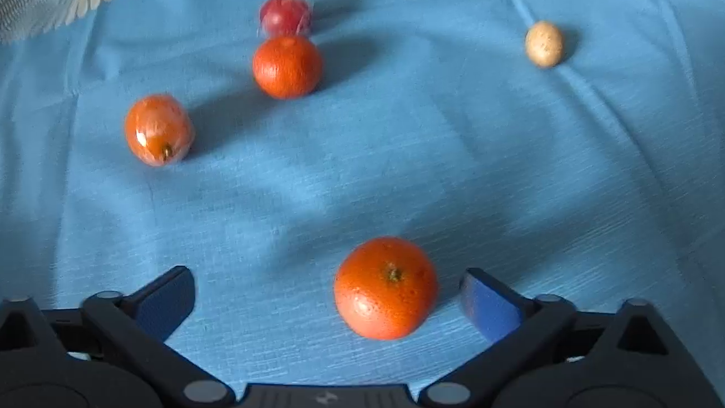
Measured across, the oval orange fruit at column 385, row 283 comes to four centimetres.
